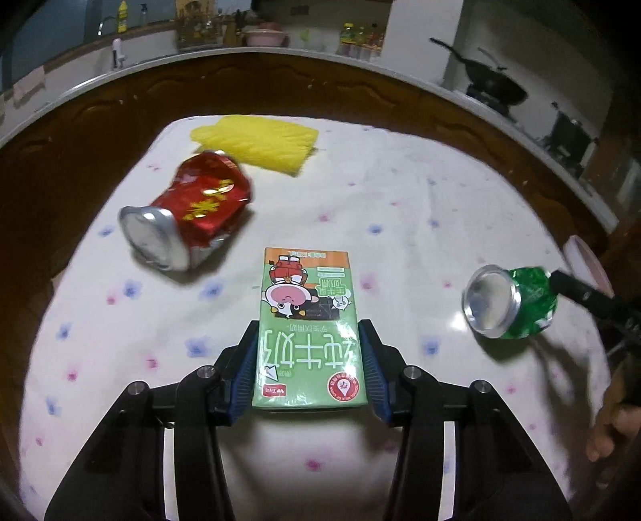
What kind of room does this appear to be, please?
It appears to be a kitchen, with pans and a long counter in the background.
What is the Euclidean distance between the green milk carton at (307, 329) and the white flowered cloth at (401, 209)?
182 mm.
the depth at the counter at (281, 72)?
958 mm.
Tell me how far into the scene the green milk carton at (307, 329) sits, measured from the camera.
108 mm.
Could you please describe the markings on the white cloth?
The white cloth is dotted with small blue and pink flower-like marks.
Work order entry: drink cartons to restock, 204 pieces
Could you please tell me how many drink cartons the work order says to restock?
The work order says to restock 204 pieces.
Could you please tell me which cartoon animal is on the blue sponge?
The sponge-like cloth is actually yellow rather than blue, and no cartoon animal can be seen on it.
